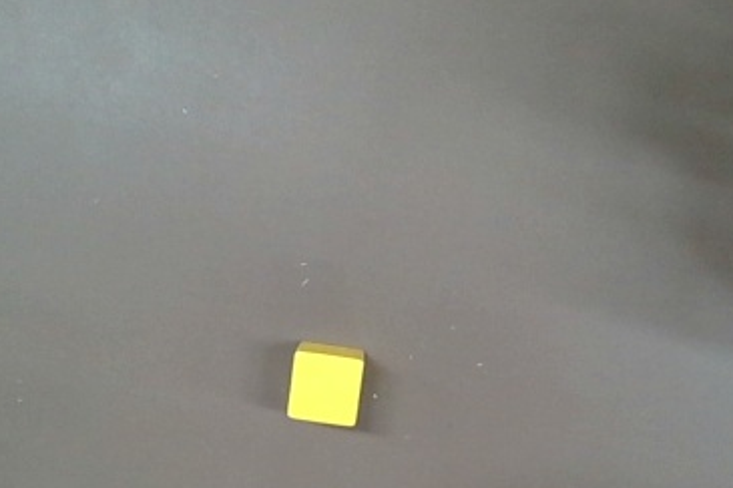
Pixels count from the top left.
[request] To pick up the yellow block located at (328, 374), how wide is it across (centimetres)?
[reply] About 4.9 centimetres
